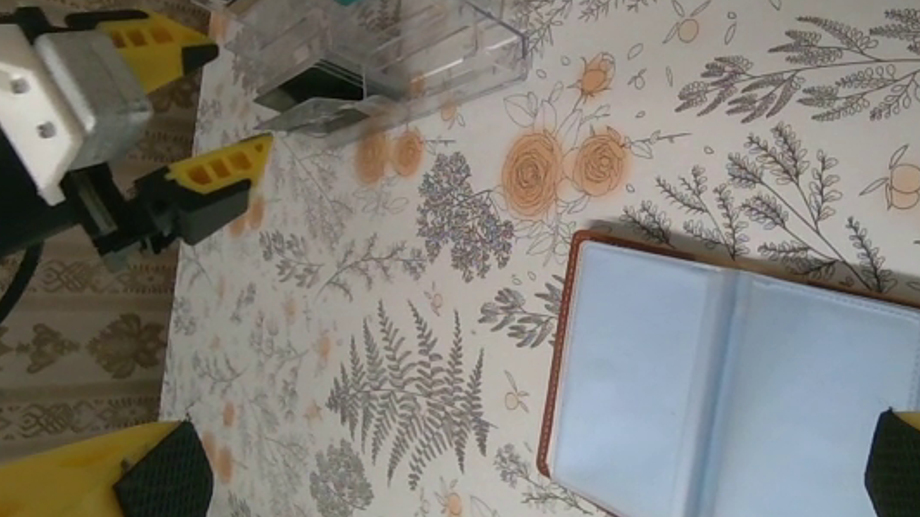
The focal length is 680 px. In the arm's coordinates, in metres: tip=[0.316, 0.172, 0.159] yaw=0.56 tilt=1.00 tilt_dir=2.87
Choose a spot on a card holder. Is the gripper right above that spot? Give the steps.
Card holder: pixel (753, 417)
Spot straight below the gripper: (893, 392)
Gap right in the picture: about -0.044 m
Gap up in the picture: about -0.009 m
Picture right, in the arm's axes = (cos(yaw), sin(yaw)) = (cos(0.56), sin(0.56)) = (0.847, 0.531)
Picture up, in the arm's axes = (-sin(yaw), cos(yaw)) = (-0.531, 0.847)
Move = gap right * picture right + gap up * picture up = -0.044 * (0.847, 0.531) + (-0.009) * (-0.531, 0.847) = (-0.032, -0.031) m
Target = tip + move = (0.316, 0.172) + (-0.032, -0.031) = (0.284, 0.141) m
Distance to move = sqrt((-0.032)^2 + (-0.031)^2) = 0.045 m
Lined up (within 0.02 m)? 0.045 >= 0.02, so no
